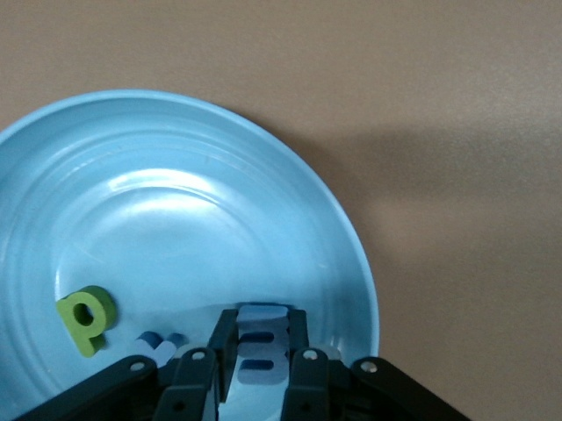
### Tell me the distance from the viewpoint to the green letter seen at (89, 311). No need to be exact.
Roughly 0.17 m

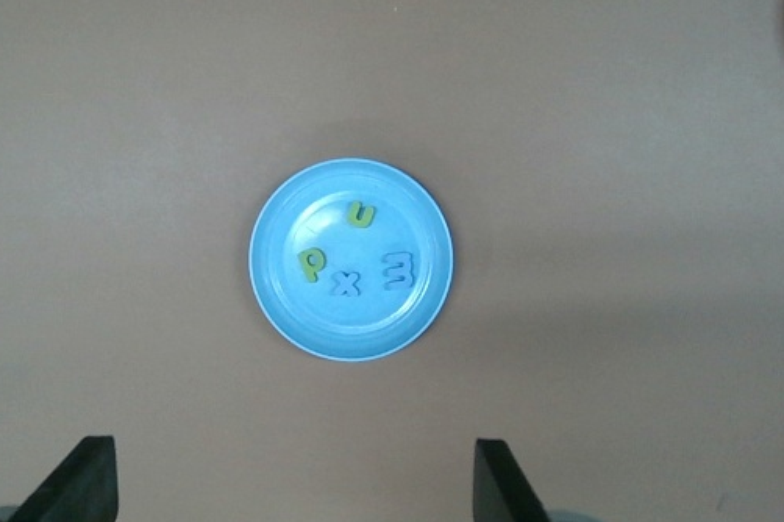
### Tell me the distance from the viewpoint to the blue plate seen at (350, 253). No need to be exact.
Roughly 0.61 m

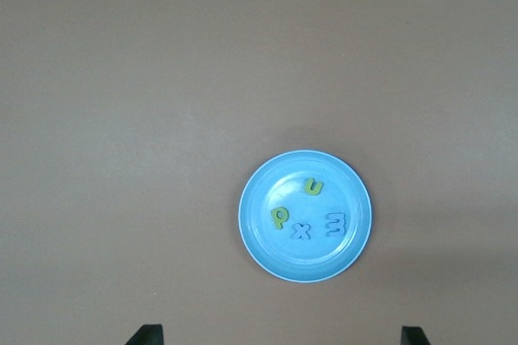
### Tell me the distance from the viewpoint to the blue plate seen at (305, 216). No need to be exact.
Roughly 0.62 m

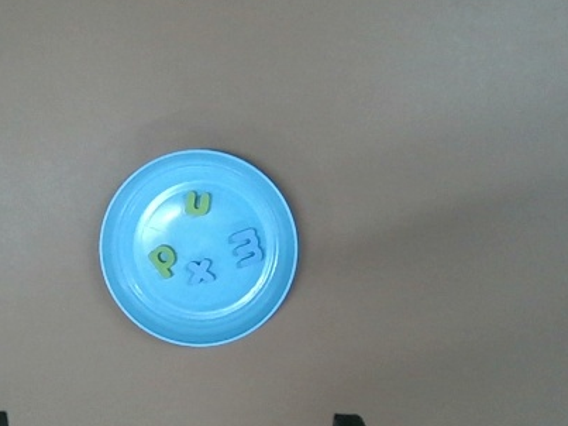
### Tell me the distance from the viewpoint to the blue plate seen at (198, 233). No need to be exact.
Roughly 0.57 m

